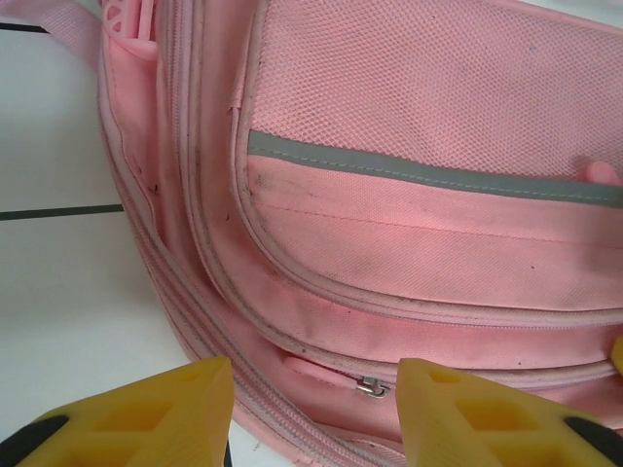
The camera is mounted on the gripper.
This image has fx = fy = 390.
Operator: Suppose wrapping paper unrolled sideways across the frame reached the pink strap at <72, 24> first and the grey reflective strip at <325, 158> second. Which edge, left or right, did it start at?
[1] right
[2] left
Robot: 2
Operator: Which side of the frame, right or left, would you cut away to lose the grey reflective strip at <325, 158> while keeping the pink strap at <72, 24>?
[1] right
[2] left
Robot: 1
